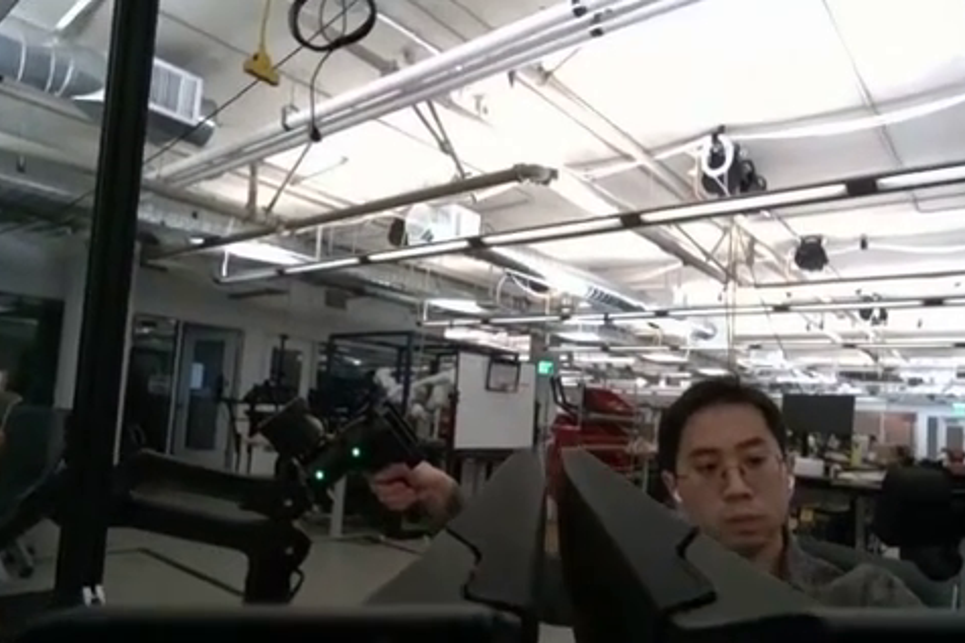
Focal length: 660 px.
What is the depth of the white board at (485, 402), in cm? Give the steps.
Real size ≈ 67.9 cm
Edges: (459, 401), (534, 406)
Apparent size = √((534 − 459)² + (406 − 401)²) = 75 px
Distance = focal length × real size / apparent size = 660 × 67.9 / 75 = 597.5 cm
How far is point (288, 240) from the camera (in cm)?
538.4
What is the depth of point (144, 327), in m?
4.984
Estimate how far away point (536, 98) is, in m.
3.694
